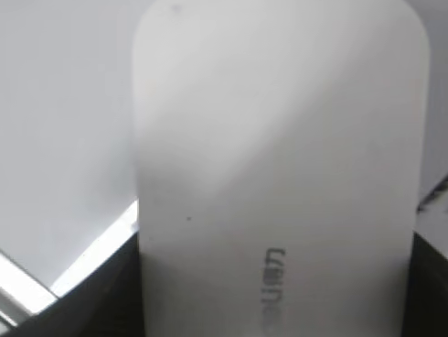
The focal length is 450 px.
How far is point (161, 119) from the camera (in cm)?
9.3
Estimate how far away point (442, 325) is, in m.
0.085
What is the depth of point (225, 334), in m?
0.102
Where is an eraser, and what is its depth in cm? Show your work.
Position in the image: (273, 146)
Endpoints: (138, 190), (418, 190)
Size in pixels = 418 - 138 = 280 px
Actual size: about 6.0 cm
Depth = focal length * actual size / size in pixels = 450 * 6.0 / 280 = 9.6 cm
